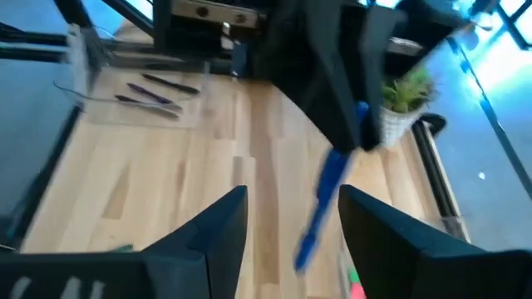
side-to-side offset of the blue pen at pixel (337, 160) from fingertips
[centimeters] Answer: Right: 2.4 centimeters
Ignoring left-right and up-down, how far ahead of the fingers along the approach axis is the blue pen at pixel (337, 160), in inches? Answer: Approximately 1.4 inches
